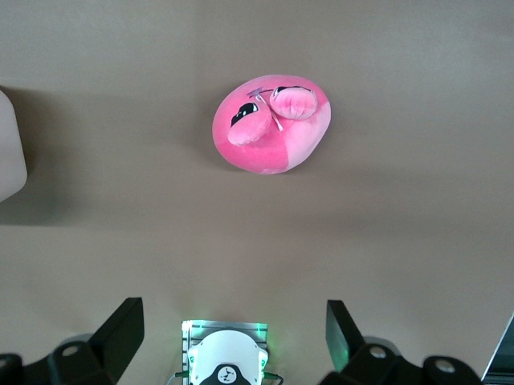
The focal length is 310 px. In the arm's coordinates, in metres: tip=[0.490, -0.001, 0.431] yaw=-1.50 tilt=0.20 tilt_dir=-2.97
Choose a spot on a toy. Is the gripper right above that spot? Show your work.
Toy: at (269, 123)
Going straight down, the gripper lands at: (244, 166)
Offset right in the picture ≈ 0.032 m
Offset up in the picture ≈ 0.071 m
Picture right, in the arm's axes = (cos(yaw), sin(yaw)) = (cos(-1.50), sin(-1.50)) = (0.071, -0.997)
Picture up, in the arm's axes = (-sin(yaw), cos(yaw)) = (0.997, 0.071)
Move = offset right × picture right + offset up × picture up = 0.032 × (0.071, -0.997) + 0.071 × (0.997, 0.071) = (0.073, -0.027) m
Goal = tip + move = (0.490, -0.001) + (0.073, -0.027) = (0.563, -0.028) m
Length of the move = √(0.073² + (-0.027)²) = 0.078 m
Lined up (within 0.02 m)? 0.078 ≥ 0.02, so no
